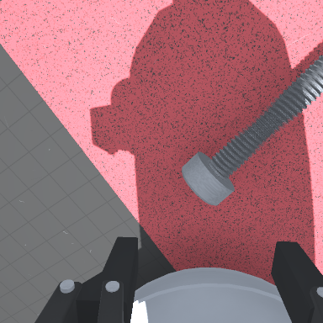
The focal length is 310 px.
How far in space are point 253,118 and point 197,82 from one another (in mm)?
49

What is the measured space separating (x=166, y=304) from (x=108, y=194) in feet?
0.407

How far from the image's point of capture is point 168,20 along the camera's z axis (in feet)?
0.680

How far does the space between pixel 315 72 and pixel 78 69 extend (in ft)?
0.517

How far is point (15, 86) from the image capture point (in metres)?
0.230

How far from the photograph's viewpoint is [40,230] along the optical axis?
276 mm

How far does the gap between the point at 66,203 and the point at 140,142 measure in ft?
0.278

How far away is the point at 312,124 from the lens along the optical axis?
22.8cm

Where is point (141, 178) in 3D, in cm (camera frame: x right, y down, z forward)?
(-1.6, 1.3, 25.1)

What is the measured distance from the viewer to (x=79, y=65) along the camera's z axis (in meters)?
0.221

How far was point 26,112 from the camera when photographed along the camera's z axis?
0.777 ft

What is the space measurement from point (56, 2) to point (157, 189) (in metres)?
0.153

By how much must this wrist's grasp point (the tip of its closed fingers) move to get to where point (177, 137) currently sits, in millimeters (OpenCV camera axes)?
(-7, -60, 101)

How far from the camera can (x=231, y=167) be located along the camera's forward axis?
0.216m

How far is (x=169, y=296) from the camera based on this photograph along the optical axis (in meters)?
0.288

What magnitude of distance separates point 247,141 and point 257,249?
0.371ft

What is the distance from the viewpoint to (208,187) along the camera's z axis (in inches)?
8.23

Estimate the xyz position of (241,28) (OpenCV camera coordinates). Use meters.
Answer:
(0.053, -0.089, 0.207)

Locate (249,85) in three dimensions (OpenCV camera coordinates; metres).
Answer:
(0.063, -0.054, 0.220)
